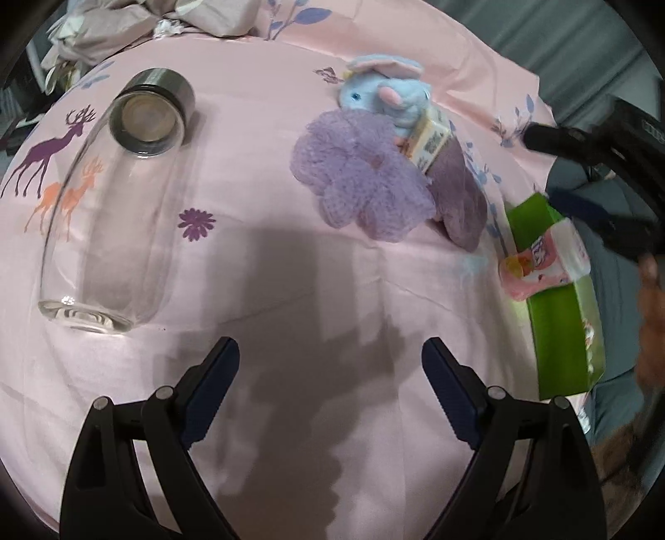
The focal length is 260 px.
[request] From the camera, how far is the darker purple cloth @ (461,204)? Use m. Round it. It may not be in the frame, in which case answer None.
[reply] 0.19
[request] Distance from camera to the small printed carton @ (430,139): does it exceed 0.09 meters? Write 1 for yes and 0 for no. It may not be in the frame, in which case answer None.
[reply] 1
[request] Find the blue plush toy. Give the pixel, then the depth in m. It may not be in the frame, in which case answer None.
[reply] (387,94), 0.19 meters
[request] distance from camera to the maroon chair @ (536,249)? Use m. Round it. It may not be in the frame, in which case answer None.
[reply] None
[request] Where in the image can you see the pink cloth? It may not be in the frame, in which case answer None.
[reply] (258,266)
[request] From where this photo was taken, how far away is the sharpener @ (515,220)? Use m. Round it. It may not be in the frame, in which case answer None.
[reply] None
